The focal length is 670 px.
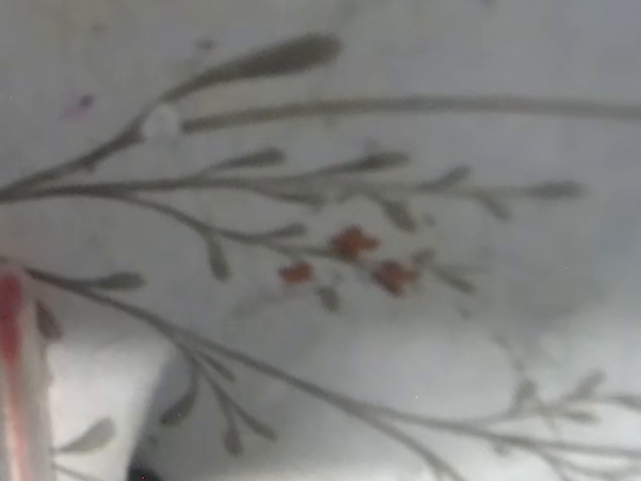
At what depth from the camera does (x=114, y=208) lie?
2.60 inches

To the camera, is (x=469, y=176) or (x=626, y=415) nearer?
(x=469, y=176)

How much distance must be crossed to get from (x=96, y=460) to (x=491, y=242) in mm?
56

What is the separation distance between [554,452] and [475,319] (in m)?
0.022

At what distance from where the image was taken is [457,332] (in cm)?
8.0

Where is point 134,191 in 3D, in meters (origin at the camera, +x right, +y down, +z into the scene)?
(-0.018, -0.004, 0.065)

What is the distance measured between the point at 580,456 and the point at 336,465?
0.084 feet

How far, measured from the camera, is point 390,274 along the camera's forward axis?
0.074 m

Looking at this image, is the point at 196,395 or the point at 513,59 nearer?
the point at 513,59

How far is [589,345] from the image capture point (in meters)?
0.082

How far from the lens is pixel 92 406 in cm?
8.5

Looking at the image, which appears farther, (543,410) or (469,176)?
(543,410)

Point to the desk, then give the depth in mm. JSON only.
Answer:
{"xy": [483, 65], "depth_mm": 61}

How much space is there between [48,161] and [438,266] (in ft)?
0.128

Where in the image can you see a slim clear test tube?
[14, 374]

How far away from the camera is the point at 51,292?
73 mm

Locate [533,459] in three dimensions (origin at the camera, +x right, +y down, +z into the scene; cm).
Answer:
(2.1, 2.2, 9.4)

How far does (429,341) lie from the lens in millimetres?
81

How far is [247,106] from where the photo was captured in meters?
0.061
